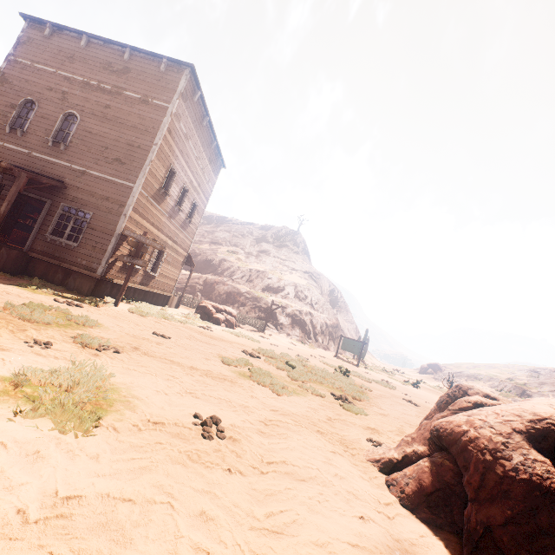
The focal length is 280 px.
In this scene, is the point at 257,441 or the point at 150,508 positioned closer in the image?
the point at 150,508

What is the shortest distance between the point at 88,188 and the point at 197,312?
9274 mm

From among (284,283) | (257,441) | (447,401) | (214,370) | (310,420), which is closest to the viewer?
(257,441)

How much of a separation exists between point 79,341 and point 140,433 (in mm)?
3284

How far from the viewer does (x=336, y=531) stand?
2.46 metres

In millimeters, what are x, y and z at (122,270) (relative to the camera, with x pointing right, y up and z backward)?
(-7008, 334, -12562)

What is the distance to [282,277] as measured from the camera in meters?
36.3

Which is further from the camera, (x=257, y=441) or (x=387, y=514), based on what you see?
(x=257, y=441)

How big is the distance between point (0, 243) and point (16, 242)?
17.2 ft

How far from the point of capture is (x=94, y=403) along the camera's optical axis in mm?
3250

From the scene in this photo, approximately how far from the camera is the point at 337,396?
8484mm

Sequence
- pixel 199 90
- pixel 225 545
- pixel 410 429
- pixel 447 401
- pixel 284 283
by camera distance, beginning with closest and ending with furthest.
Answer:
pixel 225 545
pixel 447 401
pixel 410 429
pixel 199 90
pixel 284 283

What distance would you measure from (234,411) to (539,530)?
3610mm

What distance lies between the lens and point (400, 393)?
14.1 m

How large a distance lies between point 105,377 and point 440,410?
5.36 m

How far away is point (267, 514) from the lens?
2350mm

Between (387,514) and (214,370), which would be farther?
(214,370)

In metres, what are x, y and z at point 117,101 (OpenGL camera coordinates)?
(-7.14, 7.87, -12.38)

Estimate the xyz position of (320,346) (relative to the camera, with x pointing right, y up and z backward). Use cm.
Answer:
(459, -737, -2967)

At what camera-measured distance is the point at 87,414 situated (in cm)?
296

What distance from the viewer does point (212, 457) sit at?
2.94 m

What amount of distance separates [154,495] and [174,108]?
565 inches

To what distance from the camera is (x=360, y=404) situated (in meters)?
8.43
